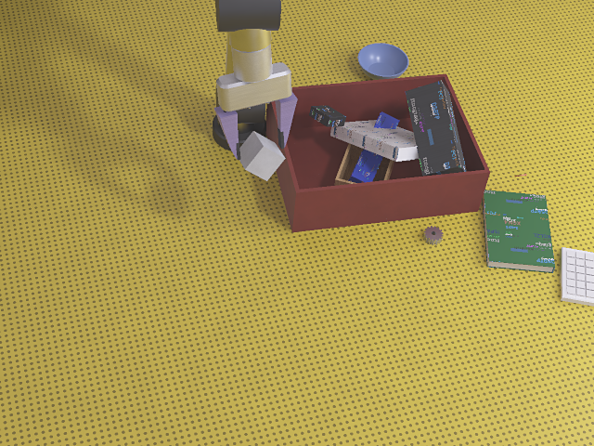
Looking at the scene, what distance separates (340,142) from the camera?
221.7 centimetres

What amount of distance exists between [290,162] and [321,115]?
0.16m

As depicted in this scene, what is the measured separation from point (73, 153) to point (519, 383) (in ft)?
3.38

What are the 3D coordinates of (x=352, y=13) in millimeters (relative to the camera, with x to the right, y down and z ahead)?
(138, -525, 2523)

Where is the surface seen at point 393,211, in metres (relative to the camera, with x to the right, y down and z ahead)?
(0.198, -0.024, 2.057)

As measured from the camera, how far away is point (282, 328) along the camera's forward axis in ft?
6.20

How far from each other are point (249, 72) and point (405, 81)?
626mm

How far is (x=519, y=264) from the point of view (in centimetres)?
200.9

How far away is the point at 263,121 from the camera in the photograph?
84.16 inches

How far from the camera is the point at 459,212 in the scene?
2.10m

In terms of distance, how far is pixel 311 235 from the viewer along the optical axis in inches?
80.36

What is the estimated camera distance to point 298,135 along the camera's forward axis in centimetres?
222.3

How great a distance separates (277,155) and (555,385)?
661 millimetres

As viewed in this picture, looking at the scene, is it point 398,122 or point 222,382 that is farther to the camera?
point 398,122

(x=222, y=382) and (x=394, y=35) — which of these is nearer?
(x=222, y=382)

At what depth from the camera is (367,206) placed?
2028mm
